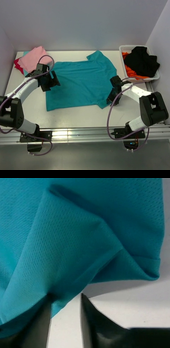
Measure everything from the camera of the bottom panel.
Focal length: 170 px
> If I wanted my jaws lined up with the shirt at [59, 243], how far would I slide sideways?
Left: 0.2 centimetres.
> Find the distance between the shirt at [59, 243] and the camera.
10.3 centimetres.
